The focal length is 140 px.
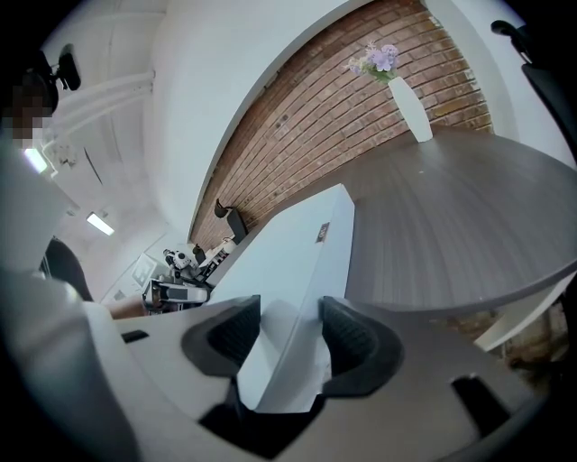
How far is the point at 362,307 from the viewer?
70 millimetres

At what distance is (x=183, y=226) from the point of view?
2.723 meters

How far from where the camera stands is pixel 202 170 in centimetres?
118.3

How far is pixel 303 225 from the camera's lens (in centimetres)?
18.0

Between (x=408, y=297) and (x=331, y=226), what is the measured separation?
4.24 inches

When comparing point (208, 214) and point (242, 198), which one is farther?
point (208, 214)

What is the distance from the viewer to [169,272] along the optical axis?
0.806 ft

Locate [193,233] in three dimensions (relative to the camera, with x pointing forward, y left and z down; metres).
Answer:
(3.057, 2.470, 0.092)

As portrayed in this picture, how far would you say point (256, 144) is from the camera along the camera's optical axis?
932 millimetres

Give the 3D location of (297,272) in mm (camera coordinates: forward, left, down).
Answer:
(121, -6, 39)

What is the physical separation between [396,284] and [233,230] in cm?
176.9

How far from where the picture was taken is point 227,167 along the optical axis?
1204 millimetres

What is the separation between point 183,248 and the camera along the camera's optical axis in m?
3.583

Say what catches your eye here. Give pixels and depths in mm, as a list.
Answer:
- folder (293,248): 149 mm

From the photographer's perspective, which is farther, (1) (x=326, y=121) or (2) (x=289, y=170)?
(2) (x=289, y=170)

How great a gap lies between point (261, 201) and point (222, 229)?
1.198 meters

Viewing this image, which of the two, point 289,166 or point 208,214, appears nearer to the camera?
point 289,166

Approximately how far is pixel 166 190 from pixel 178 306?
115.47 inches
